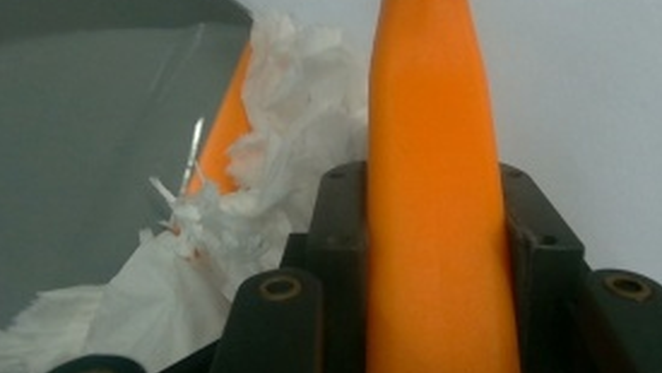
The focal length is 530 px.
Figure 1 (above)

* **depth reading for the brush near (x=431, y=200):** 3.3 inches
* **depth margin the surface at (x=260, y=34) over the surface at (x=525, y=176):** 3.4 inches
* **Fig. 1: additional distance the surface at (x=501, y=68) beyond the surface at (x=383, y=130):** 3.8 inches
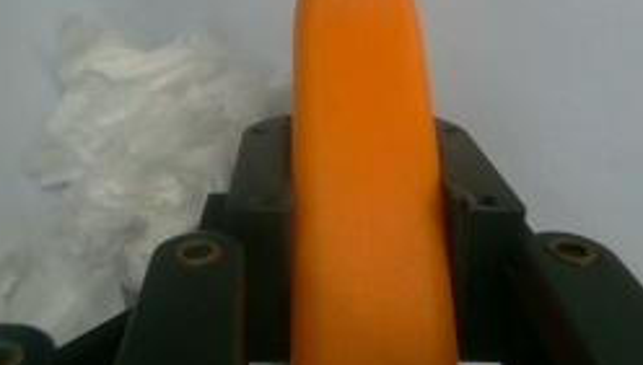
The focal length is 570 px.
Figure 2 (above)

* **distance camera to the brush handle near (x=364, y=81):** 3.7 inches
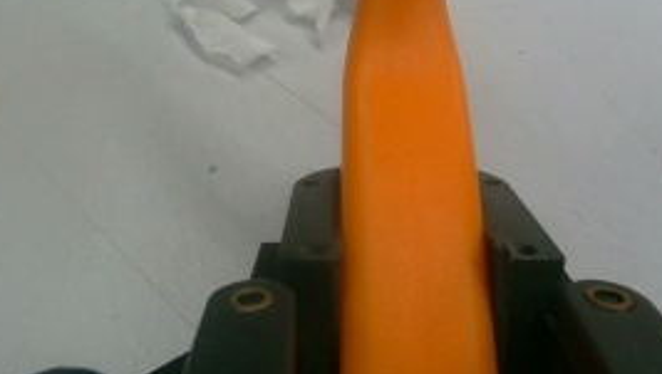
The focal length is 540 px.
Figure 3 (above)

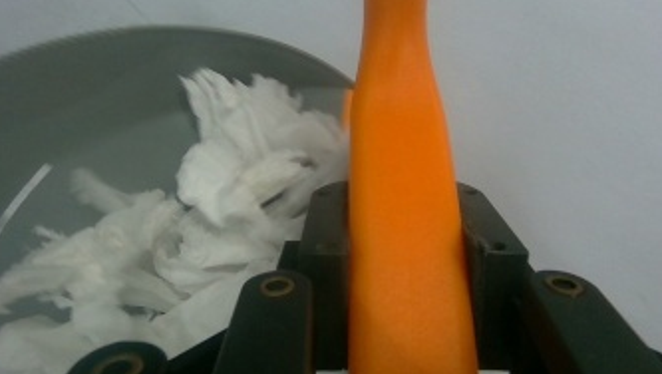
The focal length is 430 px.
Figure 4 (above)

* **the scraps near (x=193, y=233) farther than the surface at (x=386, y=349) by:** 3.4 inches
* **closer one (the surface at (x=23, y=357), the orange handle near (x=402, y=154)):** the orange handle near (x=402, y=154)
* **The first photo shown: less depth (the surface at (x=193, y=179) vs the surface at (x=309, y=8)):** the surface at (x=193, y=179)
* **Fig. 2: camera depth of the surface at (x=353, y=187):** 3.4 inches
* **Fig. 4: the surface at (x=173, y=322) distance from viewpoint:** 5.4 inches
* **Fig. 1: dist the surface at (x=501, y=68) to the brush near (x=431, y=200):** 4.9 inches
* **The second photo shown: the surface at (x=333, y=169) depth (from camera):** 3.4 inches
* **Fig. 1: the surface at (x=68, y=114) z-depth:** 7.2 inches
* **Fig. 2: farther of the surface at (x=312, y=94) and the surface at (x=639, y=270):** the surface at (x=639, y=270)
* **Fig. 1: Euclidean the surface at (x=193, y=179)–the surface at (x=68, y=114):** 2.1 inches
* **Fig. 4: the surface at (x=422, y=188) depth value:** 3.5 inches
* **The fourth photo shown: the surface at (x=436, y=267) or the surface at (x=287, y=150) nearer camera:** the surface at (x=436, y=267)
